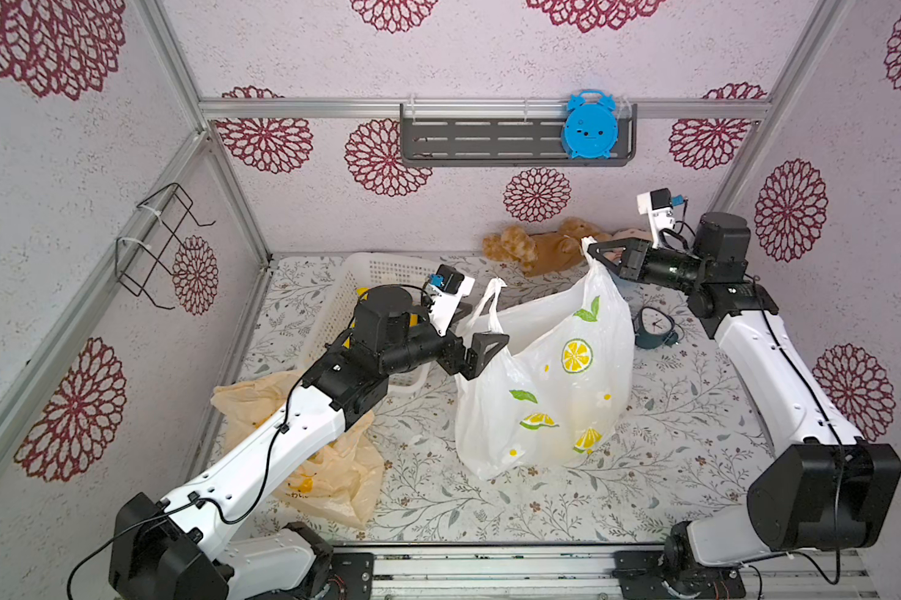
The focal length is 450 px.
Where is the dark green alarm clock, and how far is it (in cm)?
(658, 329), 103.8 cm
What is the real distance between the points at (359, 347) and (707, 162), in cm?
95.9
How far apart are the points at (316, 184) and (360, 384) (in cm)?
72.9
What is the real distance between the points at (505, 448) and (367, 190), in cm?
70.4
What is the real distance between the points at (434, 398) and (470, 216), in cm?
49.2
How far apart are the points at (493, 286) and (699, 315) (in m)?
0.28
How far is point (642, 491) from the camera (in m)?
0.85
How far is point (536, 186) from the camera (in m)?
1.13
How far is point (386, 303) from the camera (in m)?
0.55
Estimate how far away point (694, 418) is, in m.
0.94
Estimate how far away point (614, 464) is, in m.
0.88
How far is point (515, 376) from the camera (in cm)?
69.7
